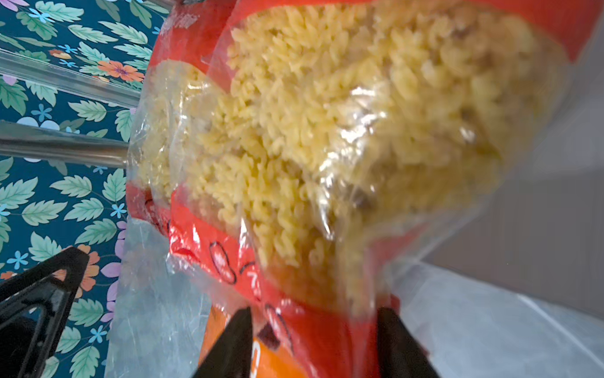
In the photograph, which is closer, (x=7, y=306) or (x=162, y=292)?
(x=7, y=306)

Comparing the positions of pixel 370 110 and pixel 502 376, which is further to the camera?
pixel 502 376

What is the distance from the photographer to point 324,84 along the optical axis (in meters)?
0.106

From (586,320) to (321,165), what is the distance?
0.476 ft

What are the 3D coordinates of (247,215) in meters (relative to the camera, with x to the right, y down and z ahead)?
(-0.022, 0.009, 0.123)

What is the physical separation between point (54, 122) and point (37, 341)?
64.3 cm

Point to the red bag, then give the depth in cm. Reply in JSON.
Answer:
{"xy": [372, 126], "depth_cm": 9.4}

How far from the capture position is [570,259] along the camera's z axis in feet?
0.319

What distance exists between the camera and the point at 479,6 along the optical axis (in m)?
0.078

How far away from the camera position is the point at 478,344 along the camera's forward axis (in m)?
0.173

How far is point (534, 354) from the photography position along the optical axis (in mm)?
155

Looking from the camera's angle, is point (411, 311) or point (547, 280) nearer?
point (547, 280)

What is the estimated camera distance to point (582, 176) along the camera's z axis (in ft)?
0.314

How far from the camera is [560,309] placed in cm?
14.9

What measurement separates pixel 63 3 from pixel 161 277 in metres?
0.431

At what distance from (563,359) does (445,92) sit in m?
0.144

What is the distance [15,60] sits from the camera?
0.589 m

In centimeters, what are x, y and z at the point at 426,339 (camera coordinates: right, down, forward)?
(7.7, 8.5, 19.3)
